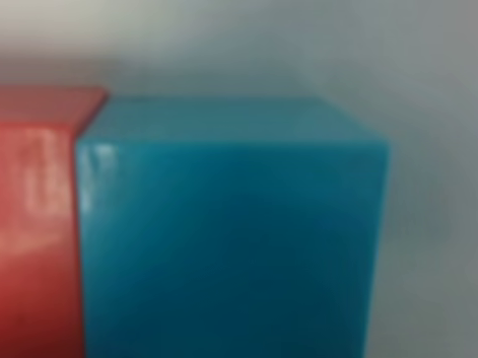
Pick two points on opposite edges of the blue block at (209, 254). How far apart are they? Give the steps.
Actual size ≈ 4.0 cm
Edges: (81, 254), (374, 254)
Size in the image = 374 - 81 = 293 px
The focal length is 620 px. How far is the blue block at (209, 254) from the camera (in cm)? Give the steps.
Depth = focal length · actual size / size in the image = 620 · 4.0 / 293 = 8.5 cm
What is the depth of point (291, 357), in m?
0.090
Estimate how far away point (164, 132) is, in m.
0.086
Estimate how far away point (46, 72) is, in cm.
11.6
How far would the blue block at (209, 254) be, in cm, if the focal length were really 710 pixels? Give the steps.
Depth = focal length · actual size / size in the image = 710 · 4.0 / 293 = 9.7 cm
